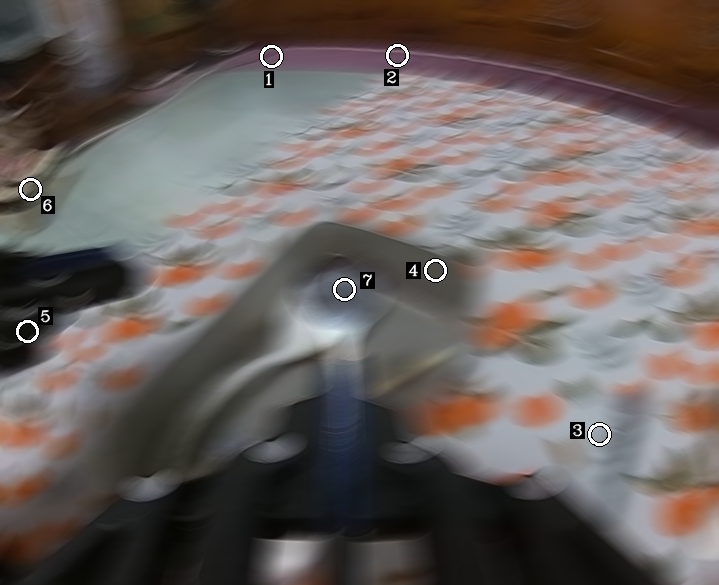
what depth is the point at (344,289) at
Along the camera's viewing axis, the point at (344,289) is 14.1cm out.

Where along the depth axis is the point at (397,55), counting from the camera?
The estimated depth of the point at (397,55) from the camera is 107.5cm.

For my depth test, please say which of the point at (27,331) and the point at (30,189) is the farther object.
As for the point at (27,331) and the point at (30,189), the farther away is the point at (30,189).

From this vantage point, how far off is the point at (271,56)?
Seen from the camera, the point at (271,56) lies at a depth of 130.8cm.

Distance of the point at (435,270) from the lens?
The distance between the lens and the point at (435,270) is 23.6cm.

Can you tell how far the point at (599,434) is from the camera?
The camera sees the point at (599,434) at a depth of 18.8cm.

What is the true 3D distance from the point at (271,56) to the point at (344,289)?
The real-world distance between the point at (271,56) and the point at (344,289) is approximately 150.8cm.

